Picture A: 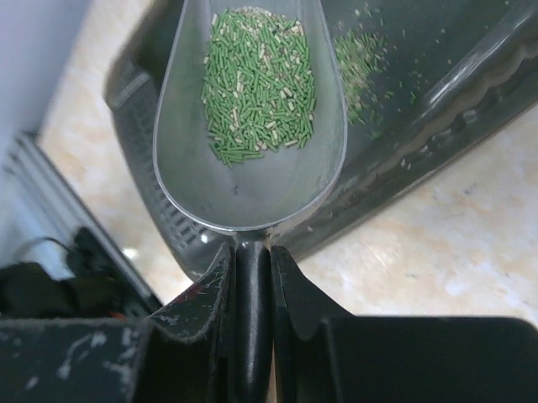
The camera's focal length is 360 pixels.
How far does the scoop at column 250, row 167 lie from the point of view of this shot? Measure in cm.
Depth: 16.3 cm.

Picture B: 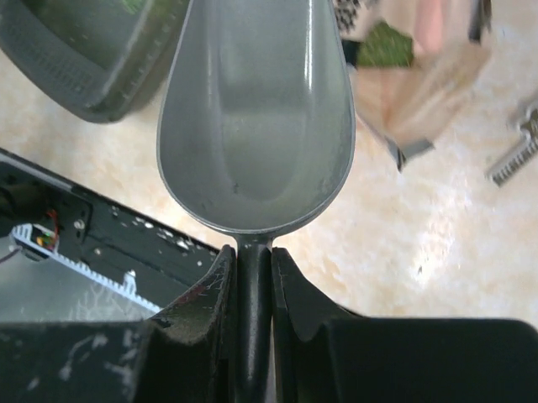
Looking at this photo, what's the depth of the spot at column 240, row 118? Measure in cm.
Depth: 17.1 cm.

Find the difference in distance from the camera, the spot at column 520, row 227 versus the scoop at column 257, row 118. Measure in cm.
It's 22.5 cm deeper.

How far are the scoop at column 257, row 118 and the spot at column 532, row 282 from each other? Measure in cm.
I'd say 39.9 cm.

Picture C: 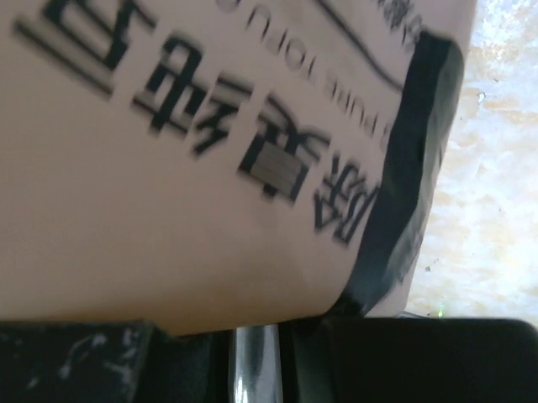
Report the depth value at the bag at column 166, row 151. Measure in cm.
Around 5.8 cm.

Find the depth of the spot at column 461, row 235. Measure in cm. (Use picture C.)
I'd say 25.7 cm.

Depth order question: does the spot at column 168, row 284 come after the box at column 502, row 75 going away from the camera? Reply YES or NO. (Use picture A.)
YES.

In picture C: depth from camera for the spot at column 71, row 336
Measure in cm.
Around 3.3 cm.

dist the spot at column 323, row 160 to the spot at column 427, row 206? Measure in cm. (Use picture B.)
Estimated: 31.2 cm.

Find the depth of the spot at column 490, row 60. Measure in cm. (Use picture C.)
16.5 cm from the camera.

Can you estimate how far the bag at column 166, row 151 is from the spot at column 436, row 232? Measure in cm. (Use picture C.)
Looks like 24.9 cm.

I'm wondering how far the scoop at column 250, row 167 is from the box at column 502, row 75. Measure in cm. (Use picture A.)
About 14.0 cm apart.

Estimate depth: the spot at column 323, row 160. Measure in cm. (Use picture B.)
It's about 15.4 cm away.

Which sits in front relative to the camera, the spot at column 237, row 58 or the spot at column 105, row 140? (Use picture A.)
The spot at column 237, row 58 is the nearer one.

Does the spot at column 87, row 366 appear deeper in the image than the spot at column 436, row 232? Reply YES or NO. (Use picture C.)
NO.

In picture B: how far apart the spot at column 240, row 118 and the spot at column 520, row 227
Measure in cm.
roughly 37.4 cm

